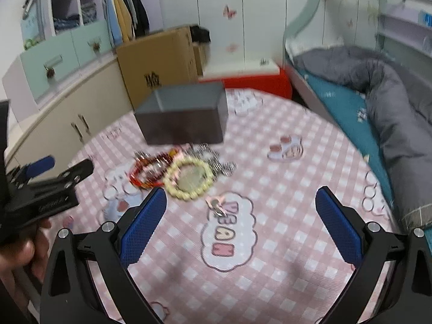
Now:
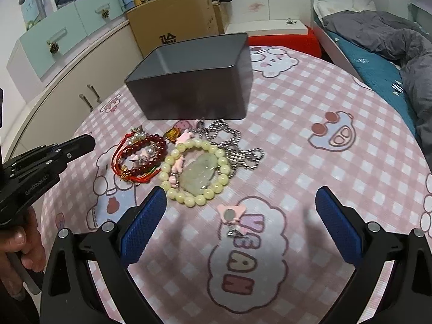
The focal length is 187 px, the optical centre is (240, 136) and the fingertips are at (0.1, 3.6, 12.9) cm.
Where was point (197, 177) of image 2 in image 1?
[191, 182]
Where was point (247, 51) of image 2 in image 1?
[224, 95]
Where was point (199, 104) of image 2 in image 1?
[189, 133]
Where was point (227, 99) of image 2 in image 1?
[210, 130]
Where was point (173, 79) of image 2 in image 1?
[170, 115]
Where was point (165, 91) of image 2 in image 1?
[163, 124]
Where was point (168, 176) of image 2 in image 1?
[170, 181]
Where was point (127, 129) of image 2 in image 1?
[131, 152]
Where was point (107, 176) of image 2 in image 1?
[116, 185]
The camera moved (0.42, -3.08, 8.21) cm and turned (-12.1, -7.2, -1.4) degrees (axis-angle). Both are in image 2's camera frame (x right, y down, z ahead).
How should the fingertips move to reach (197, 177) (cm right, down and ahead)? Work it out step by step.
In image 1: (191, 182)
Lens distortion: small
Corrected for the turn = (191, 182) rotated by (12.1, 7.2, 1.4) degrees = (216, 140)
Parallax in y = 140 - 177 = -37 px
Pixels from centre = 140 - 136 = 4 px
Depth = (focal length * move down - pixels from centre * move ahead) / parallax = (187 * (-3.08) - 4 * 8.21) / (-37) = (-575.96 - 32.84) / (-37) = -608.8 / (-37) = 16.5 cm
Right of the camera ≈ -3.9 cm
Down from the camera ≈ 3.8 cm
From the fingertips = (right, down, depth) - fingertips = (-3.9, 3.8, 16.5) - (0.1, 3.6, 12.9) = (-4.0, 0.2, 3.6) cm
Would the fingertips close on that exact spot? no
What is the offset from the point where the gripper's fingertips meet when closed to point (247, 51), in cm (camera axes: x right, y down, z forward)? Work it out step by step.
In image 1: (224, 95)
Lens distortion: small
Corrected for the turn = (224, 95) rotated by (12.1, 7.2, 1.4) degrees = (249, 51)
Parallax in x = 249 - 247 = 2 px, too small to triangulate
Depth ≈ 21.2 cm
Right of the camera ≈ 0.9 cm
Down from the camera ≈ -10.4 cm
From the fingertips = (right, down, depth) - fingertips = (0.9, -10.4, 21.2) - (0.1, 3.6, 12.9) = (0.8, -14.0, 8.3) cm
Would the fingertips close on that exact spot? no
